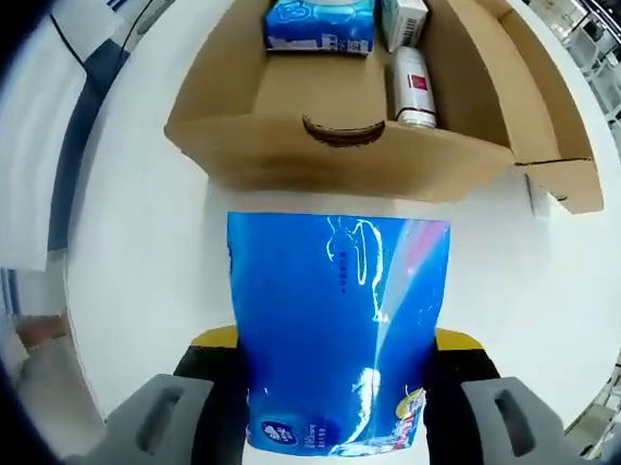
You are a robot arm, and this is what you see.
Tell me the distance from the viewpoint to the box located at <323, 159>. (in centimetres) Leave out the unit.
10.1
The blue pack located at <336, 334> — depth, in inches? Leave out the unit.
3.0
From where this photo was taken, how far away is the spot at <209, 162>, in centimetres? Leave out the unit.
10.9
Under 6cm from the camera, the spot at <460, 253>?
Nope
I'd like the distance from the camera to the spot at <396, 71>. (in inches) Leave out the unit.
5.6
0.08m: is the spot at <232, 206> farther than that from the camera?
Yep
